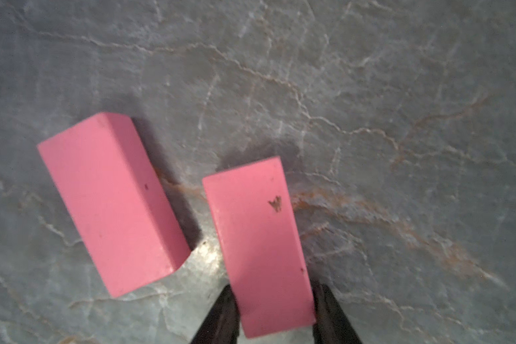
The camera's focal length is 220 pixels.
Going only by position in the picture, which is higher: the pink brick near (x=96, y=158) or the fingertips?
The pink brick near (x=96, y=158)
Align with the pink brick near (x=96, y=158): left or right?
Left
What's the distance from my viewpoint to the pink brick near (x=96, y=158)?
0.078 m
